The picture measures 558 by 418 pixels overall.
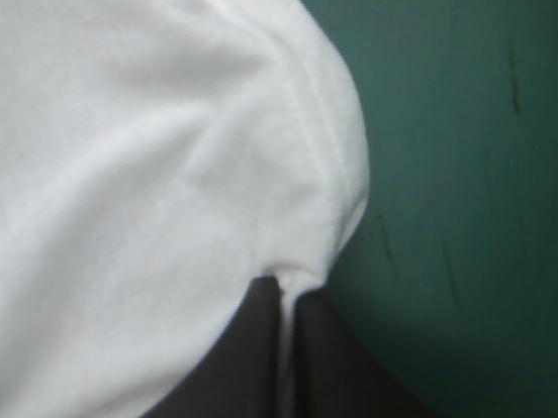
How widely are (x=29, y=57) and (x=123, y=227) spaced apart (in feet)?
0.149

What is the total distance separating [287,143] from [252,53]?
0.022m

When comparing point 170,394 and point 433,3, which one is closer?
point 170,394

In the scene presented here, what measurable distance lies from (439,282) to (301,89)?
0.054 meters

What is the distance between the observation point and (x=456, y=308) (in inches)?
4.56

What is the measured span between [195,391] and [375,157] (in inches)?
2.61

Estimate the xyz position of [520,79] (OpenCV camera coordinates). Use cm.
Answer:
(5.5, -3.0, 11.3)

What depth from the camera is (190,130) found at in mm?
115

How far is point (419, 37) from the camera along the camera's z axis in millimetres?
115

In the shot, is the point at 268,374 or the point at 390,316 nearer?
the point at 268,374

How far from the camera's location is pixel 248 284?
0.116 m

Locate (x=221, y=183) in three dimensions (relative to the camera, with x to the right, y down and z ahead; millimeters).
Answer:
(-13, -6, 117)

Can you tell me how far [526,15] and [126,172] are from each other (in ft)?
0.320

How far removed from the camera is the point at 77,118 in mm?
116

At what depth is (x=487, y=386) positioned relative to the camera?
116 millimetres

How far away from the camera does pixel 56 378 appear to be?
119 mm

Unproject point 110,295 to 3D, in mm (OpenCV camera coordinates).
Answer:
(-39, 20, 119)

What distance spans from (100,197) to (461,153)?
0.084 metres

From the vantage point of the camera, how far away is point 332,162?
0.112 m

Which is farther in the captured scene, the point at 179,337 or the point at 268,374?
the point at 179,337

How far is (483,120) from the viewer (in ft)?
0.375
